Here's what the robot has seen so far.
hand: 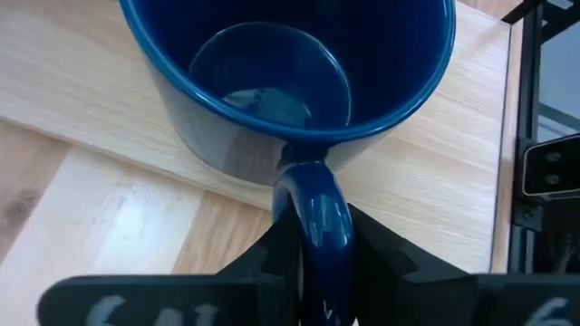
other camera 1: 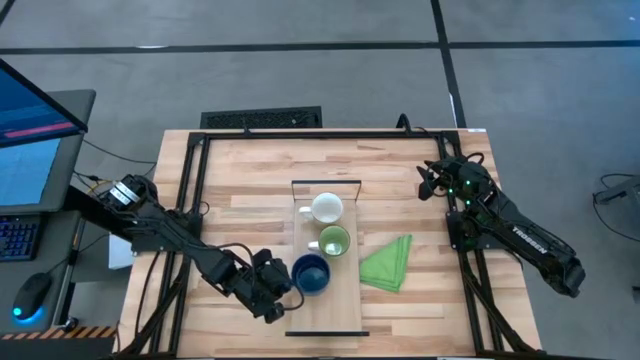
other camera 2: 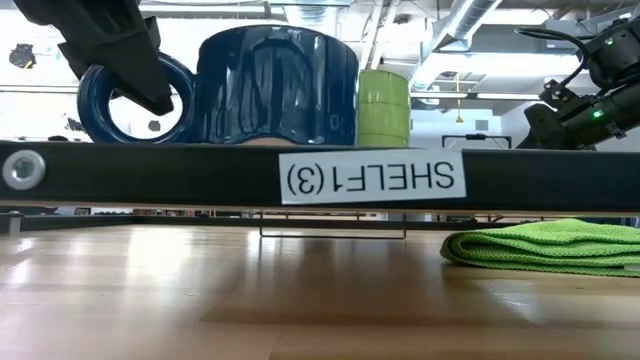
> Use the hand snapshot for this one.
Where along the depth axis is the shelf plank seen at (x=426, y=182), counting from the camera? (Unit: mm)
178mm.
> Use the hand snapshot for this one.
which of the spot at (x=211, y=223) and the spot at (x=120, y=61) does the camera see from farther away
The spot at (x=211, y=223).
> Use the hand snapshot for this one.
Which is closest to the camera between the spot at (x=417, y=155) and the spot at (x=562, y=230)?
The spot at (x=417, y=155).
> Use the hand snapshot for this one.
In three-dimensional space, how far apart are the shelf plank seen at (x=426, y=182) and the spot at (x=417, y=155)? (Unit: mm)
18mm.
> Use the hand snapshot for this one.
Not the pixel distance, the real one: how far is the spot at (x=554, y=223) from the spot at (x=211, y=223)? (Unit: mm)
254mm.
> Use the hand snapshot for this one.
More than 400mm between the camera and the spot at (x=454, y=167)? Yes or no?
No.
